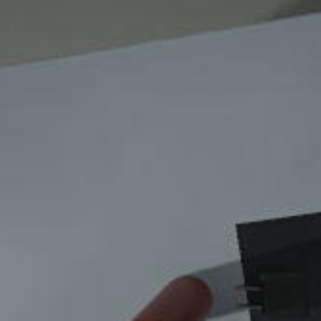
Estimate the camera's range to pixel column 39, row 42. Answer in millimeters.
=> 1182
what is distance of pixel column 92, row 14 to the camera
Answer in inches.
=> 45.0
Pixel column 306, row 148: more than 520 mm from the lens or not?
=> no
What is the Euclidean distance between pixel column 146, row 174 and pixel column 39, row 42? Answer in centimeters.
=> 100.8
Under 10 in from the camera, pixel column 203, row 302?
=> yes
